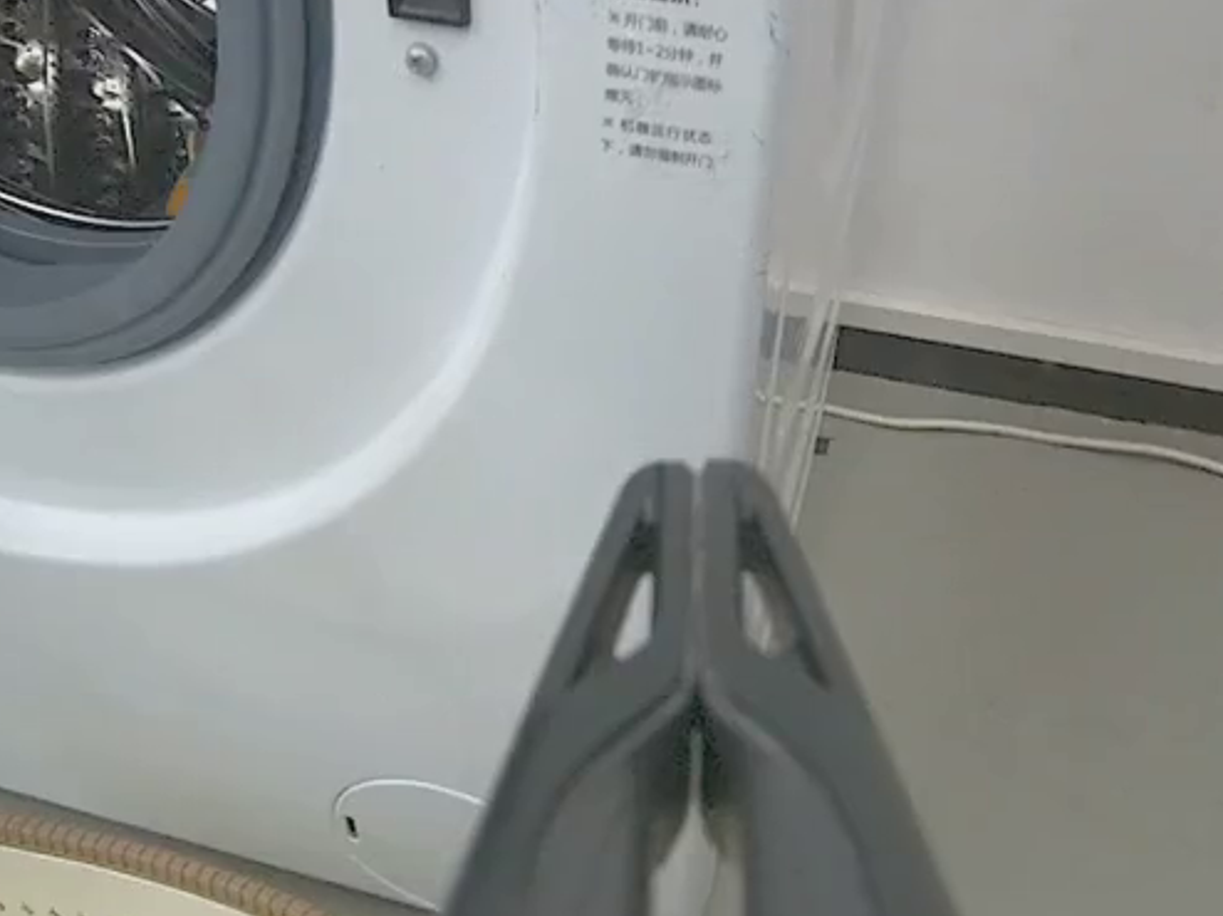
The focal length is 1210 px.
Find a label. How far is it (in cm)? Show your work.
Position in the image: (667, 38)
Edges: (603, 64), (729, 76)
Size in the image = √((729 − 603)² + (76 − 64)²) = 127 px
True size ≈ 3.2 cm
Depth = focal length × true size / size in the image = 1210 × 3.2 / 127 = 30.5 cm
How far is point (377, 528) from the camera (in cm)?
42.8
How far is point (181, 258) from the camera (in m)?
0.399
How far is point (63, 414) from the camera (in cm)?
46.7
